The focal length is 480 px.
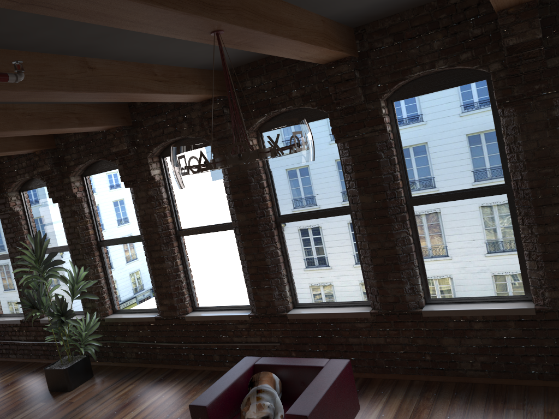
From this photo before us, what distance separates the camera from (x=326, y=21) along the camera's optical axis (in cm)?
385

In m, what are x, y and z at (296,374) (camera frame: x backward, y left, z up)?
(-4.14, -0.14, -1.60)

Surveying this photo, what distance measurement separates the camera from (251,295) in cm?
549

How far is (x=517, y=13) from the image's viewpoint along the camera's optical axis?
3.64m

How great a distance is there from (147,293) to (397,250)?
357 cm

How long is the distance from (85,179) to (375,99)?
4.33 m

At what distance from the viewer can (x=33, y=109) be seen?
476 cm

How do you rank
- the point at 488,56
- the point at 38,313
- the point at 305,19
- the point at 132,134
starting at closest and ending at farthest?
the point at 305,19
the point at 488,56
the point at 132,134
the point at 38,313

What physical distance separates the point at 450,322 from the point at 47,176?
541cm

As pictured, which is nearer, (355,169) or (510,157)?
(510,157)

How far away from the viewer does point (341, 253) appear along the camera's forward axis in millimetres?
5056

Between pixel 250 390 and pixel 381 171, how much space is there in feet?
7.40

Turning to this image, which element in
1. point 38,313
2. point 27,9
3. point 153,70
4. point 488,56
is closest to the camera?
point 27,9

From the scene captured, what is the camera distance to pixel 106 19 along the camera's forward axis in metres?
2.14

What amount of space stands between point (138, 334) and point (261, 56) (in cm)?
403

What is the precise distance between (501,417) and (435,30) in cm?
319

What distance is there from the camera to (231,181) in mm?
5371

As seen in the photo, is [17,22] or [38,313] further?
[38,313]

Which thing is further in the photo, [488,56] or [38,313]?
[38,313]

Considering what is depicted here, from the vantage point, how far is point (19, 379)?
22.9 feet

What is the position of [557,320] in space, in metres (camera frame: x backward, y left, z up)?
(-4.02, -2.31, -1.11)

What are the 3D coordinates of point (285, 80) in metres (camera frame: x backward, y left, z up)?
(-4.82, -0.06, 1.06)

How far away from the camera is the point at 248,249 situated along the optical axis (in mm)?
5397
